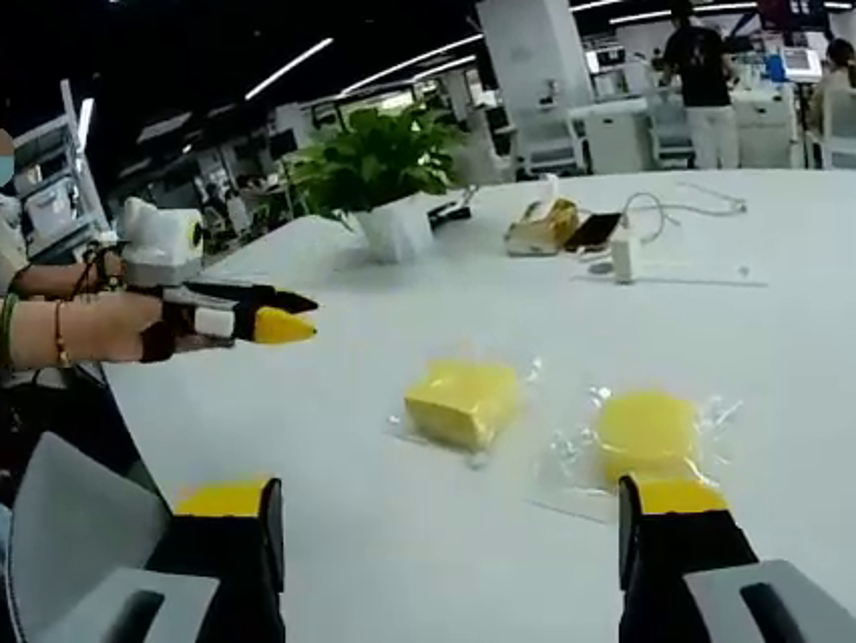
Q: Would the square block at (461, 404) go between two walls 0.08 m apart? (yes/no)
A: no
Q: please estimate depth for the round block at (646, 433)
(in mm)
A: 268 mm.
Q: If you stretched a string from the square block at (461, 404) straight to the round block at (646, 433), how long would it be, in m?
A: It's about 0.158 m.
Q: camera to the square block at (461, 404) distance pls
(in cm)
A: Roughly 35.8 cm.
